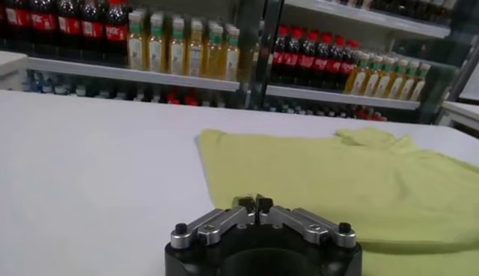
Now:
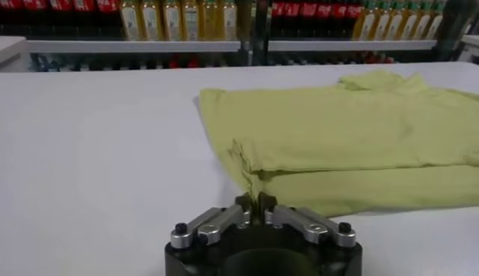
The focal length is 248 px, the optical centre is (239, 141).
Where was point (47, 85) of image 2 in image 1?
[42, 107]
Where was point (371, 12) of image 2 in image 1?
[363, 70]
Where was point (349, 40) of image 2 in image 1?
[341, 93]
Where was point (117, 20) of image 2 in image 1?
[123, 49]
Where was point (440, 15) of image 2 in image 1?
[422, 80]
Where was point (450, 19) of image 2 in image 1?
[431, 85]
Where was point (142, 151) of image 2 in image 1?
[136, 191]
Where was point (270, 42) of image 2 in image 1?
[268, 86]
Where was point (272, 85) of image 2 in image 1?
[273, 131]
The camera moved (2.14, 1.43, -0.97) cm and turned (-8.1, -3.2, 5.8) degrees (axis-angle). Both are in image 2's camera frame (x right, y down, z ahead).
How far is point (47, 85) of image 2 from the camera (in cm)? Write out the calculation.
Same point in image 1: (42, 107)
Lens distortion: small
With the camera's turn undone = (42, 107) rotated by (8.1, 3.2, -5.8) degrees = (55, 92)
Disparity in x = 55 - 47 = 8 px, too small to triangulate
Depth ~ 40.5 cm
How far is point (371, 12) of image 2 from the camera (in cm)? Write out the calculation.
Same point in image 1: (363, 70)
Lens distortion: small
With the camera's turn undone = (363, 70) rotated by (8.1, 3.2, -5.8) degrees = (378, 13)
Disparity in x = 378 - 371 = 7 px, too small to triangulate
Depth ~ 106.8 cm
